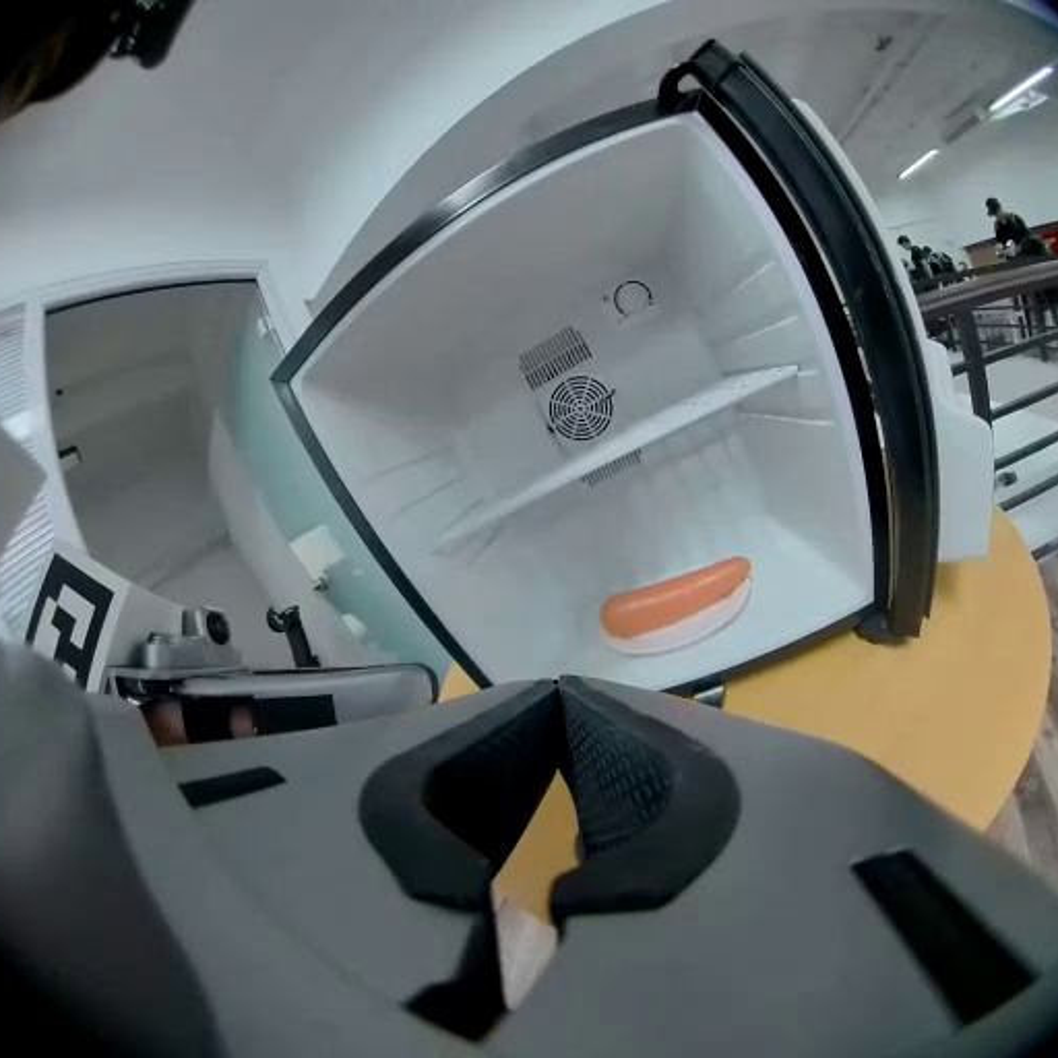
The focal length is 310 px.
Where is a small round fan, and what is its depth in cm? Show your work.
Position in the image: (581, 412)
Endpoints: (548, 408), (614, 408)
Size in pixels = 614 - 548 = 66 px
Actual size ≈ 8.5 cm
Depth = focal length · actual size / size in pixels = 310 · 8.5 / 66 = 39.9 cm
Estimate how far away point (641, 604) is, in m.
0.34
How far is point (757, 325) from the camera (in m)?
0.21
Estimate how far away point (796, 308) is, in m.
0.16
